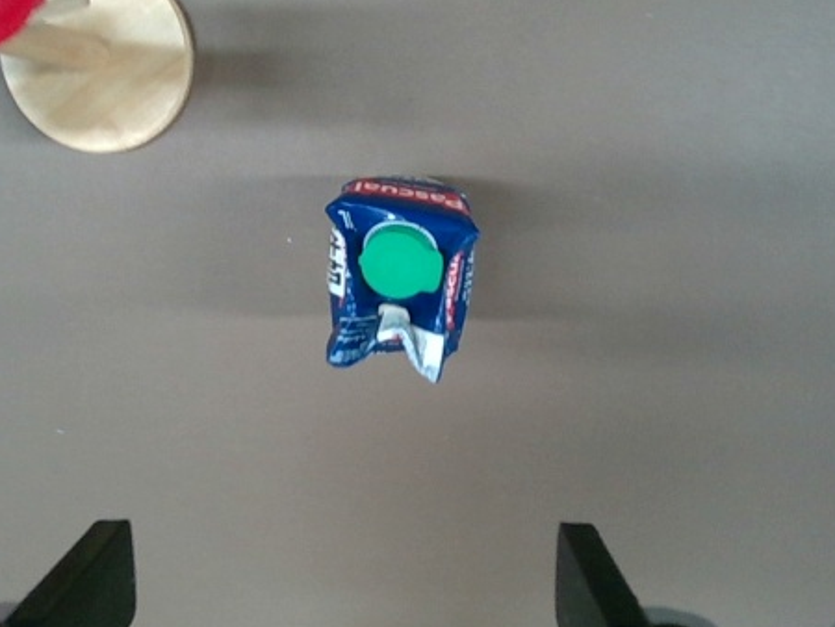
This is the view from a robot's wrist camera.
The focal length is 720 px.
Is the wooden stand at [101, 76] closer to the camera than the green cap at [403, 262]? Answer closer if so, farther if not.
Farther
If the robot moves its gripper to the right, does the gripper move away from the wooden stand at [101, 76]? True or false?
True
I need the wooden stand at [101, 76] at the green cap at [403, 262]. Do I move it left or right in the picture?
Right
In the image, should the green cap at [403, 262] move up or down to reach the wooden stand at [101, 76]?
Up
